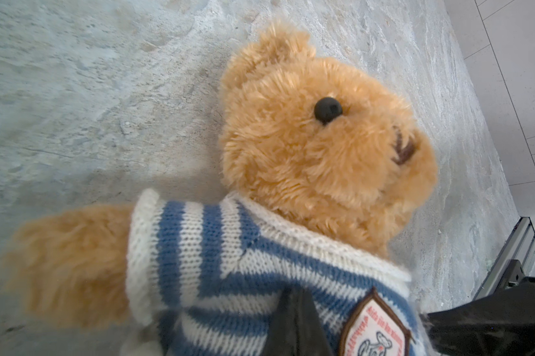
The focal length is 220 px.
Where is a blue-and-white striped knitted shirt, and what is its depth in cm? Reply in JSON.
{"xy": [216, 259], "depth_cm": 8.1}
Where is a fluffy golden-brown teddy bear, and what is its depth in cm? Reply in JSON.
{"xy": [330, 166], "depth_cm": 9.2}
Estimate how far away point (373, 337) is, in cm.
8.4
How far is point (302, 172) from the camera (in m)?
0.096
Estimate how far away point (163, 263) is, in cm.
7.7
